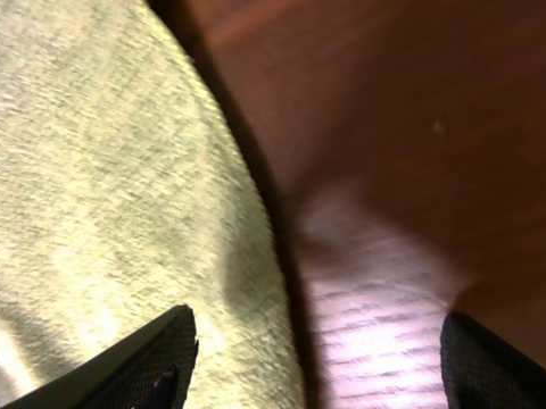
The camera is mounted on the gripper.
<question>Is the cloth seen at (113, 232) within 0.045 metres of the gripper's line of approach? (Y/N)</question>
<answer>N</answer>
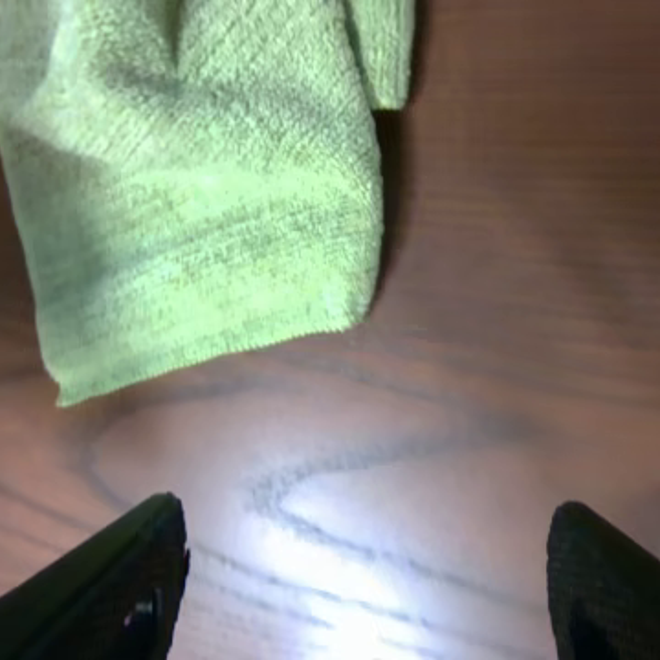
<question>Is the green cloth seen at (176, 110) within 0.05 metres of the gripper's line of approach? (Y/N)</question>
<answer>N</answer>
